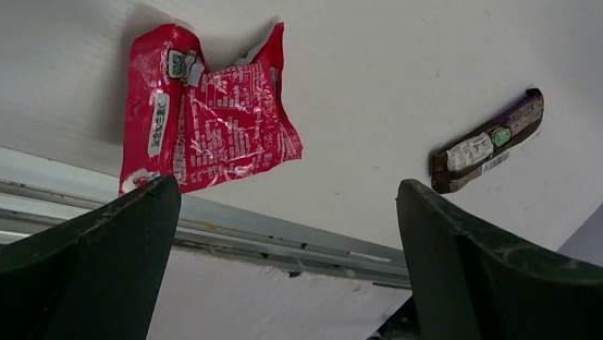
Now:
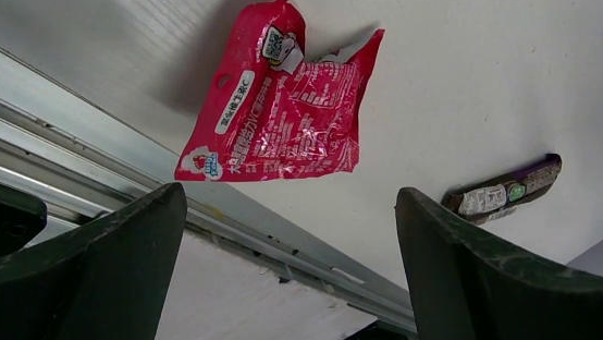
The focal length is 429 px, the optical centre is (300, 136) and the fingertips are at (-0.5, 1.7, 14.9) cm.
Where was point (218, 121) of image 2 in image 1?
[148, 144]
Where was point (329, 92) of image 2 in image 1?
[241, 92]
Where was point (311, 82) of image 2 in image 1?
[220, 88]
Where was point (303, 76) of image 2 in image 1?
[208, 86]
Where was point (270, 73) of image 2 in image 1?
[183, 90]
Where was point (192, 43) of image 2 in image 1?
[106, 83]
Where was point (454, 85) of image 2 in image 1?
[385, 52]
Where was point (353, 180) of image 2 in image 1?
[316, 164]
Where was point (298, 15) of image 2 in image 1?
[190, 33]
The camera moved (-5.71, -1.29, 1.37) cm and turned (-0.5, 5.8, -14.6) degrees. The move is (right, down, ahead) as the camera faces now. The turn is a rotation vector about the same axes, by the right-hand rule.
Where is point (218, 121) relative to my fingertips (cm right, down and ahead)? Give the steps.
In image 1: (148, 144)
Lens distortion: small
Without the rotation = (148, 144) rotated by (0.5, -5.8, 14.6) degrees = (101, 95)
Shift in x = 101 - 218 = -117 px
Pixels from centre = 101 - 300 = -199 px
Depth = (focal length * move right - pixels from centre * move ahead) / shift = (429 * (-5.71) - (-199) * 1.37) / (-117) = (-2449.59 - (-272.63)) / (-117) = -2176.96 / (-117) = 18.6 cm
Right of the camera = (x - centre x) * depth / focal length = (218 - 300) * 18.6 / 429 = -3.6 cm
Down from the camera = (y - centre y) * depth / focal length = (121 - 136) * 18.6 / 429 = -0.7 cm
Offset = (right, down, depth) - fingertips = (-3.6, -0.7, 18.6) - (-0.5, 1.7, 14.9) = (-3.1, -2.4, 3.7) cm
Would the fingertips close on that exact spot? no
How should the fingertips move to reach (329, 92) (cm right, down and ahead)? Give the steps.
In image 1: (241, 92)
Lens distortion: small
Without the rotation = (241, 92) rotated by (0.5, -5.8, 14.6) degrees = (210, 68)
Shift in x = 210 - 329 = -119 px
Pixels from centre = 210 - 300 = -90 px
Depth = (focal length * move right - pixels from centre * move ahead) / shift = (429 * (-5.71) - (-90) * 1.37) / (-119) = (-2449.59 - (-123.3)) / (-119) = -2326.29 / (-119) = 19.5 cm
Right of the camera = (x - centre x) * depth / focal length = (329 - 300) * 19.5 / 429 = 1.3 cm
Down from the camera = (y - centre y) * depth / focal length = (92 - 136) * 19.5 / 429 = -2.0 cm
Offset = (right, down, depth) - fingertips = (1.3, -2.0, 19.5) - (-0.5, 1.7, 14.9) = (1.8, -3.7, 4.6) cm
Would the fingertips close on that exact spot? no
